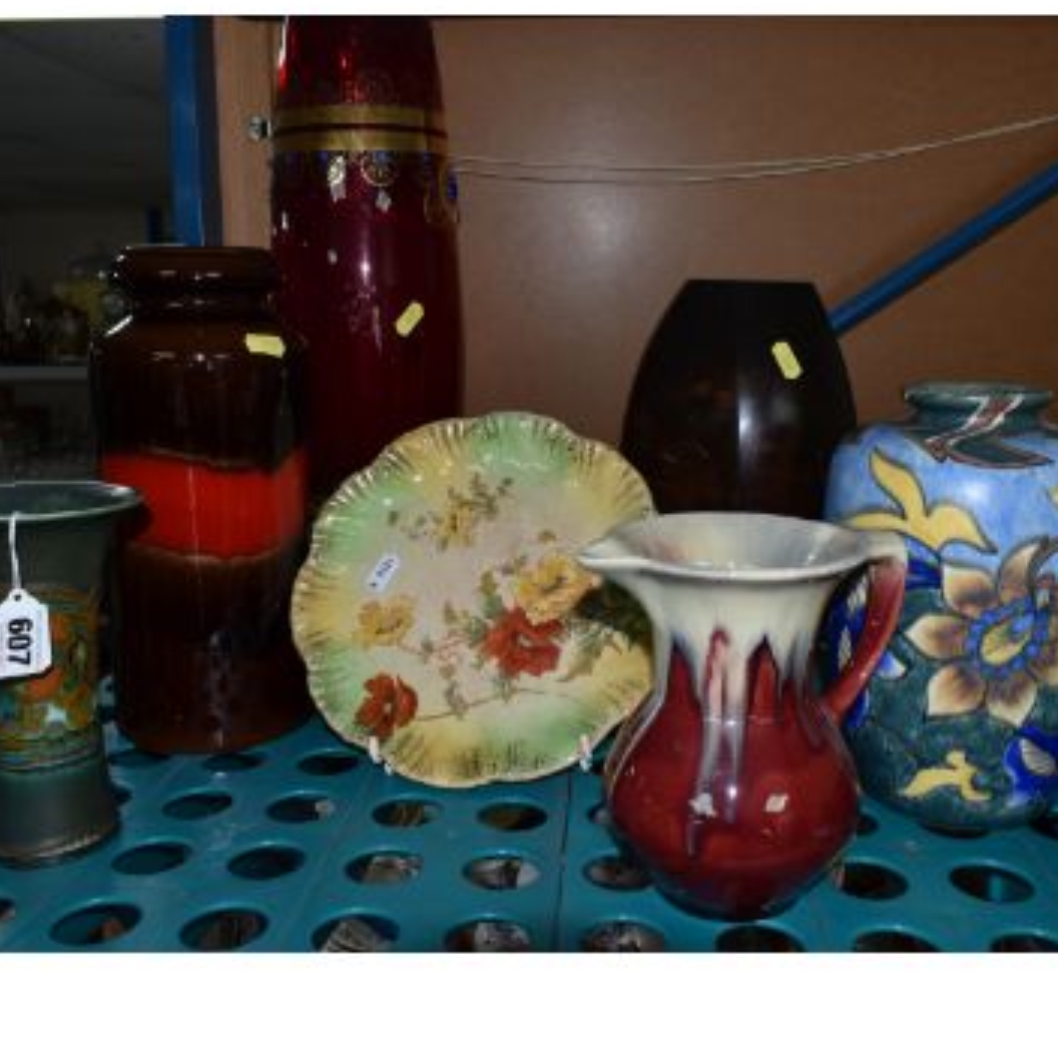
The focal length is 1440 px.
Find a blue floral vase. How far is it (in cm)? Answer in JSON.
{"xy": [981, 599], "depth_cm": 70.5}
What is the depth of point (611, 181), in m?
1.17
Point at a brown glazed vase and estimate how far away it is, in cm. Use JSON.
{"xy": [205, 500], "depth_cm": 78.5}
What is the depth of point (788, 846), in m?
0.64
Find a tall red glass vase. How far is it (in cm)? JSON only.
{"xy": [368, 235], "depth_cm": 89.2}
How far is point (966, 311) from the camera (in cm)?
117.0
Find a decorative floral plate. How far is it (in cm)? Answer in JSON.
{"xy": [473, 602], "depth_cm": 82.5}
